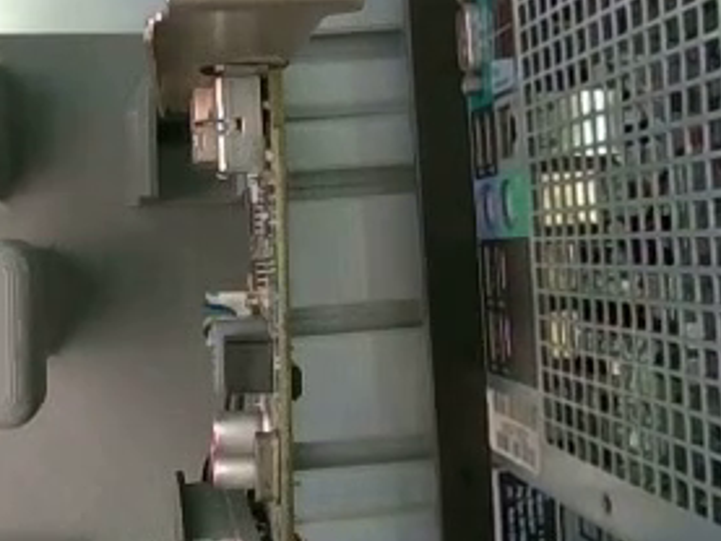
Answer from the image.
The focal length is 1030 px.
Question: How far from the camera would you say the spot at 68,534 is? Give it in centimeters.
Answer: Approximately 28.6 cm

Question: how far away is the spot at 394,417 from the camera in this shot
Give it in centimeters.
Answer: Approximately 30.8 cm

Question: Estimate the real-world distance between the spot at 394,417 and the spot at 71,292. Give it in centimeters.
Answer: Approximately 10.2 cm

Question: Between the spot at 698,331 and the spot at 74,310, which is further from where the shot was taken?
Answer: The spot at 74,310

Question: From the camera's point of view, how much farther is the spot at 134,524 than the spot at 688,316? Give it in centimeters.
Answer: Approximately 10.1 cm

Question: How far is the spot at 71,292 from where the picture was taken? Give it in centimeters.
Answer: Approximately 28.5 cm

